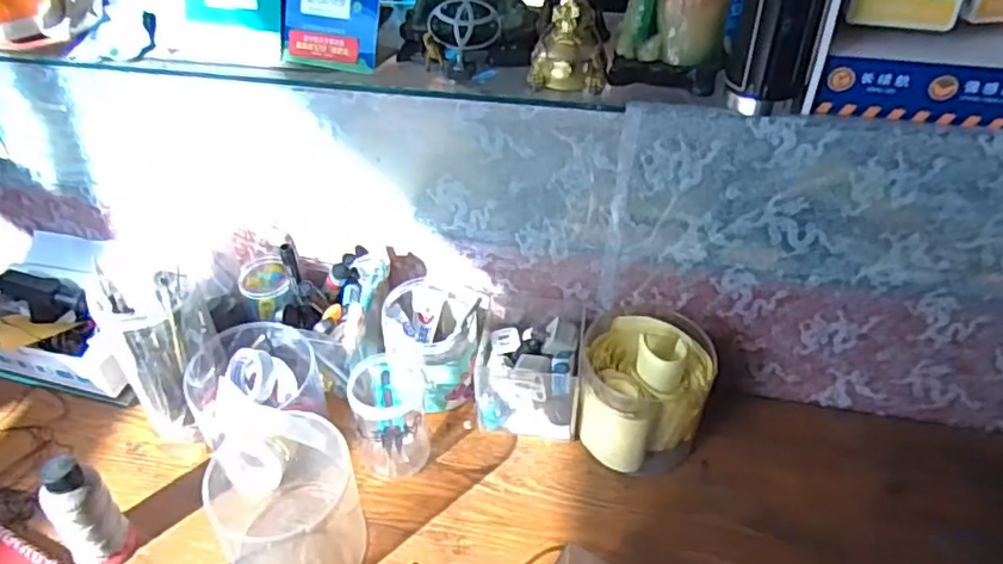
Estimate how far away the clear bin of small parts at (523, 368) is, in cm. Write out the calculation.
Edges: (529, 298), (529, 437)
Physical size ≈ 15.0 cm
Size in pixels = 437 - 298 = 139 px
Focal length ≈ 710 px
Depth = focal length · physical size / size in pixels = 710 · 15.0 / 139 = 76.6 cm
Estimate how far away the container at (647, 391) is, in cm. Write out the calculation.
Edges: (653, 308), (653, 472)
Physical size ≈ 16.8 cm
Size in pixels = 472 - 308 = 164 px
Depth = focal length · physical size / size in pixels = 710 · 16.8 / 164 = 72.7 cm
